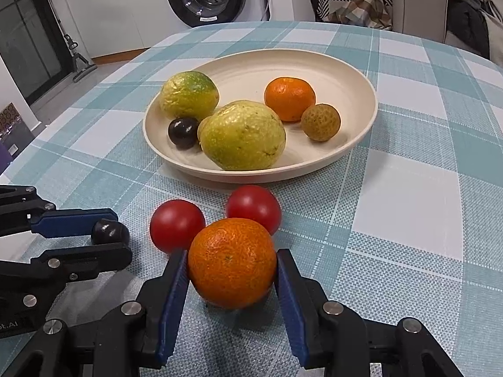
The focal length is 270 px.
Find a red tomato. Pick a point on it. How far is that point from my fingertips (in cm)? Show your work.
Where the fingertips would meet: pixel (232, 266), depth ≈ 12.9 cm
Red tomato: pixel (251, 201), depth ≈ 14.0 cm
Forward = object depth - fingertip depth = 14.0 - 12.9 = 1.1 cm
Right of the fingertips ≈ 1.0 cm
Down from the fingertips ≈ -3.2 cm
Total distance = √(forward² + right² + down²) = √(1.1² + 1.0² + (-3.2)²) = 3.5 cm
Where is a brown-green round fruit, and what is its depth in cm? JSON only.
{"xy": [319, 120], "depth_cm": 17.7}
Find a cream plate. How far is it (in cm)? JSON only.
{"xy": [241, 76], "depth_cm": 28.1}
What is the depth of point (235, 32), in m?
0.435
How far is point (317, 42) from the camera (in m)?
0.343
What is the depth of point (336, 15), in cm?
133.5
